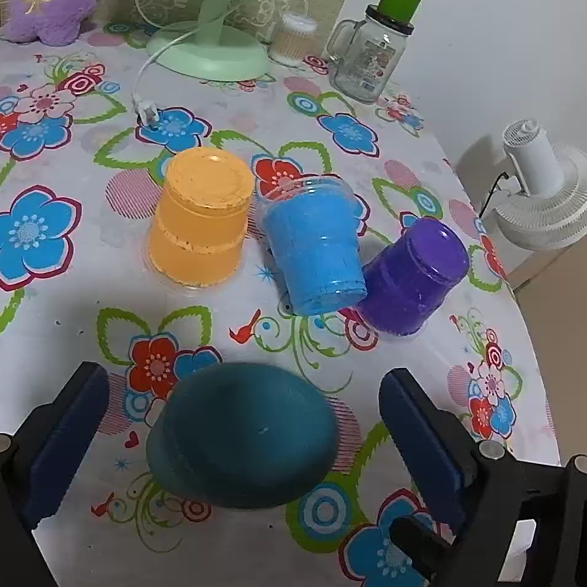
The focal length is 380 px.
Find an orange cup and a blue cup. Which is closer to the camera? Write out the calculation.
Orange cup: pixel (198, 230), depth ≈ 21.9 cm
Blue cup: pixel (310, 216), depth ≈ 24.7 cm
Depths: 21.9 < 24.7
Answer: orange cup
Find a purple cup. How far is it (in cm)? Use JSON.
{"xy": [408, 280], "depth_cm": 23.9}
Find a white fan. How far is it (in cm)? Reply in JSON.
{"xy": [558, 205], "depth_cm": 56.0}
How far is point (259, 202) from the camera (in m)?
0.33
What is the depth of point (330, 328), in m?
0.27
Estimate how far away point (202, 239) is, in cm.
22.5
